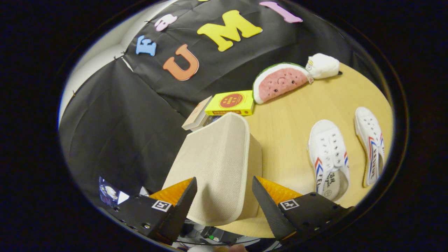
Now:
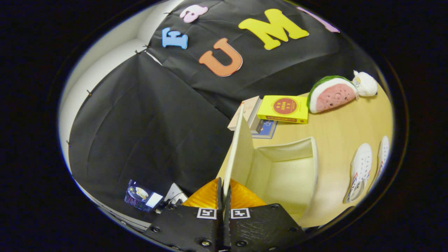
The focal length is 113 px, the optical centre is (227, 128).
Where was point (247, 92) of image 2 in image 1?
[204, 94]
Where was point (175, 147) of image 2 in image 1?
[139, 149]
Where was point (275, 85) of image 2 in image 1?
[229, 85]
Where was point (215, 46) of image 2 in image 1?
[176, 52]
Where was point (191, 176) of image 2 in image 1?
[158, 180]
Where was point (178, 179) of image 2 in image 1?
[146, 182]
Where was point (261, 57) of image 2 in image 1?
[215, 59]
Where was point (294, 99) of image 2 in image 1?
[241, 93]
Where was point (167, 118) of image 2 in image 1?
[133, 121]
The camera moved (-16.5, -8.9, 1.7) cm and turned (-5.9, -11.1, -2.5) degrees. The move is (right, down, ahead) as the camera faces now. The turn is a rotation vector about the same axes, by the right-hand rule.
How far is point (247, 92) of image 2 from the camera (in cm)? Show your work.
In image 1: (204, 94)
Lens distortion: too large to triangulate
Estimated depth ~ 85.0 cm
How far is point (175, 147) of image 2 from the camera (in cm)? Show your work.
In image 1: (139, 149)
Lens distortion: too large to triangulate
Estimated depth ~ 86.1 cm
